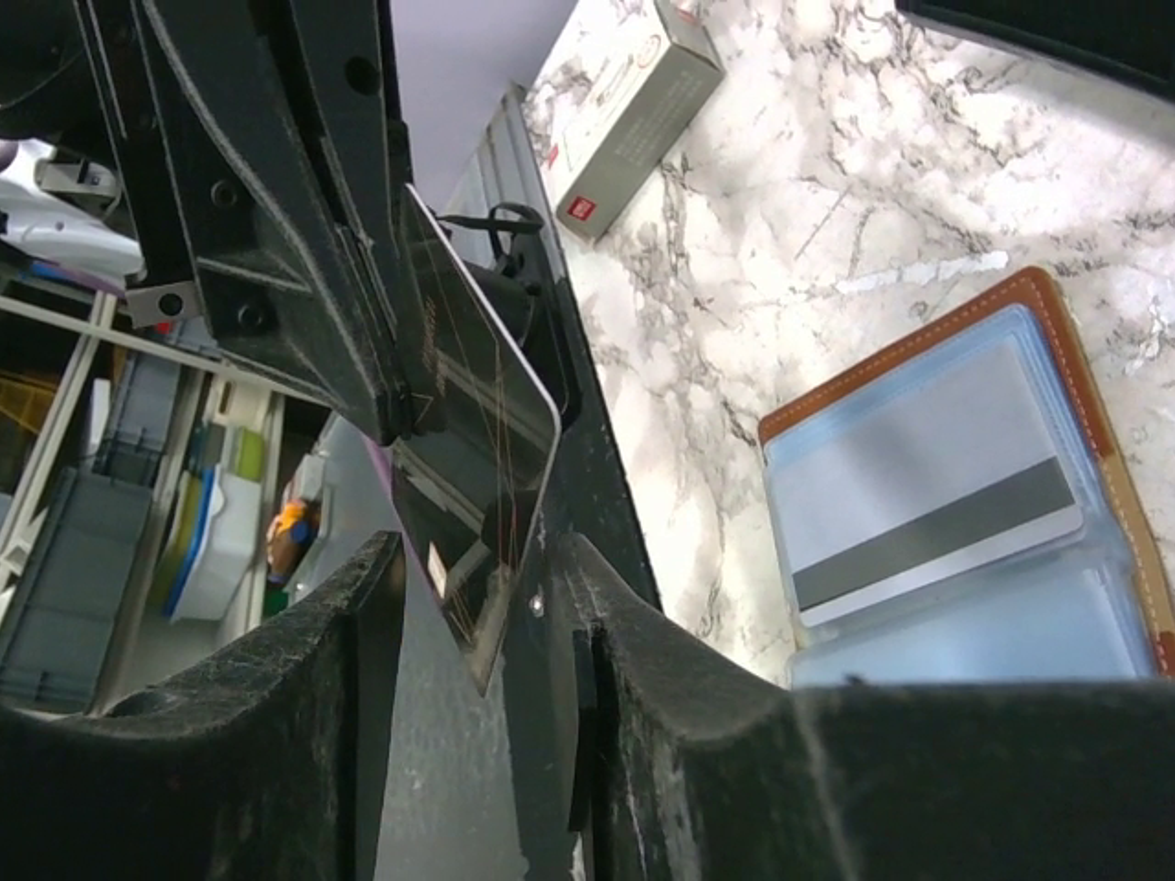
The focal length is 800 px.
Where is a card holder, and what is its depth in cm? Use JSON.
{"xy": [968, 558], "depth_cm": 20.2}
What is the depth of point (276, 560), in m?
0.903
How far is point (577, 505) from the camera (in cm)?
40.7
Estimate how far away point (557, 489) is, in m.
0.431
